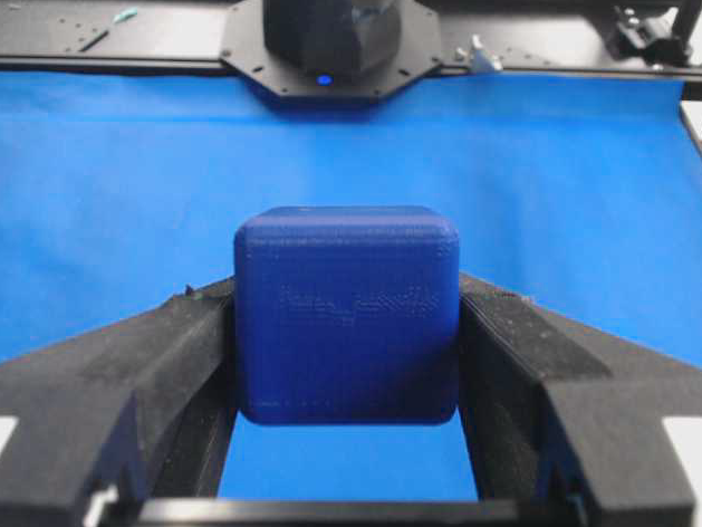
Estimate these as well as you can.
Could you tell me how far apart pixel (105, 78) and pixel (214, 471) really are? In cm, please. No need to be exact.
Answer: 55 centimeters
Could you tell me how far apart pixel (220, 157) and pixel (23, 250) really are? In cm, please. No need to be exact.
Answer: 16 centimeters
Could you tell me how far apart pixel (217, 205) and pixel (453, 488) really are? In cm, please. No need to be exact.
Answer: 27 centimeters
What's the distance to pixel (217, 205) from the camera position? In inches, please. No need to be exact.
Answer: 21 inches
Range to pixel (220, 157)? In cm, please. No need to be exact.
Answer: 57 centimeters
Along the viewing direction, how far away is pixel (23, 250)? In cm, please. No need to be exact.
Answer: 50 centimeters
